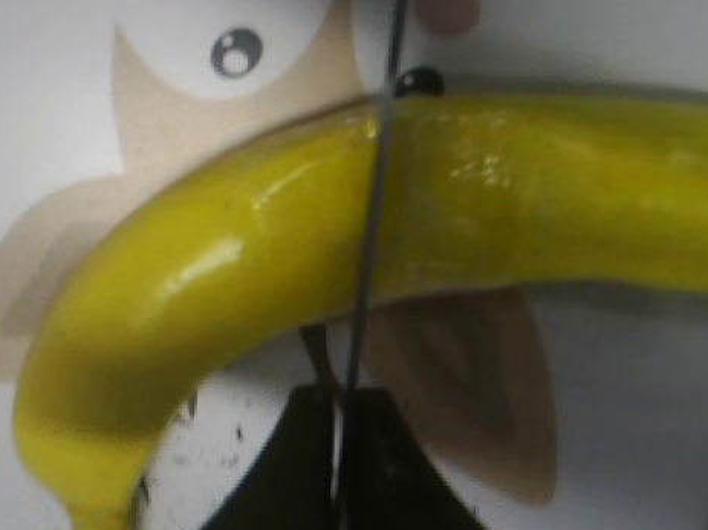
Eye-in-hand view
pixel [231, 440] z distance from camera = 0.17m
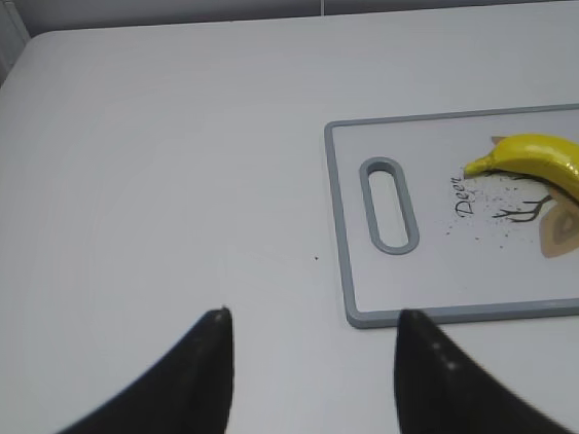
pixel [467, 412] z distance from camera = 0.09m
